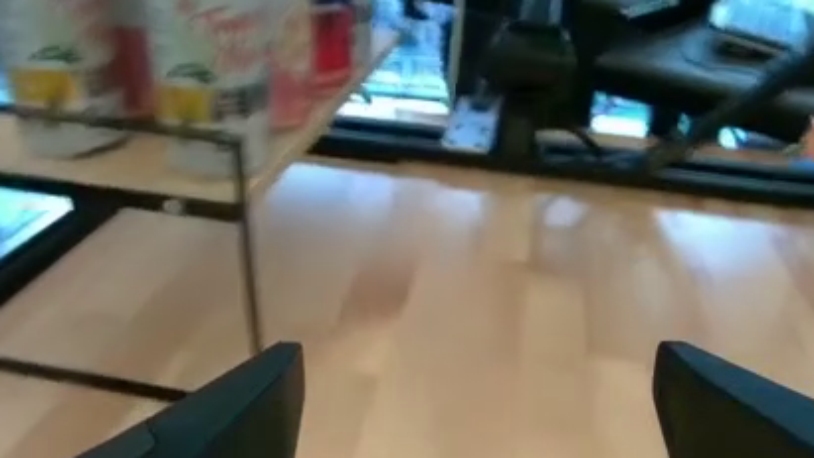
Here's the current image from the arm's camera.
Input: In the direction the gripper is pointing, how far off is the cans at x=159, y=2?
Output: 21.2 cm
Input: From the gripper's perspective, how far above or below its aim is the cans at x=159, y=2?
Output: up: 6.5 cm
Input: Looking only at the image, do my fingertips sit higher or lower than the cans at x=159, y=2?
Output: lower
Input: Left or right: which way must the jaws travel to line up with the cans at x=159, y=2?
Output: left
